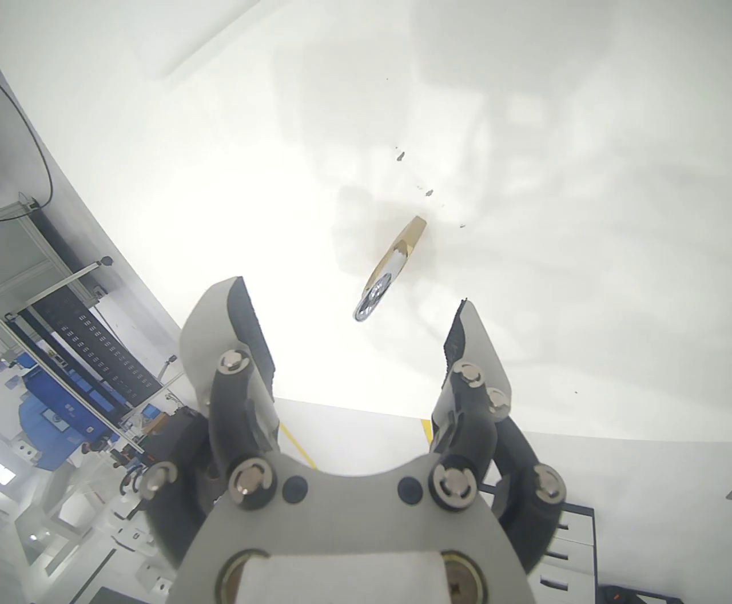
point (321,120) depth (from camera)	14.0 cm
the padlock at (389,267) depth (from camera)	12.3 cm
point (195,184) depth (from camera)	19.9 cm
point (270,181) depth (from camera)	17.4 cm
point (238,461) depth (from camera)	6.3 cm
